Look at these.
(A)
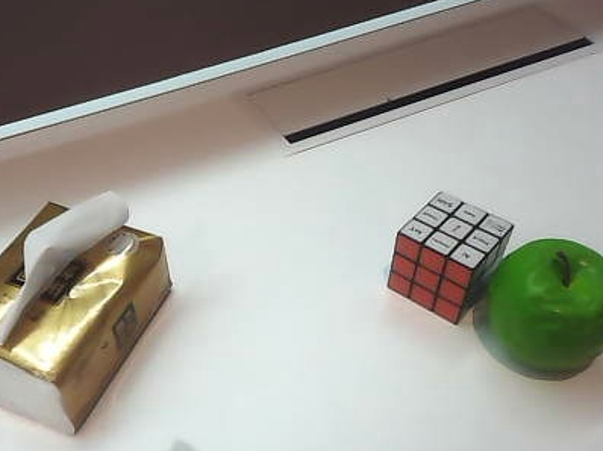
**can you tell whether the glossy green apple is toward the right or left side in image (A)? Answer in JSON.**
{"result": "right"}

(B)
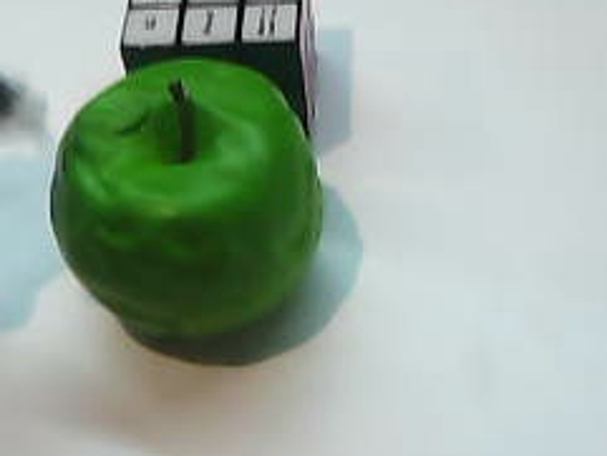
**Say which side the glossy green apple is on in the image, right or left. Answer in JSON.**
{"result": "left"}

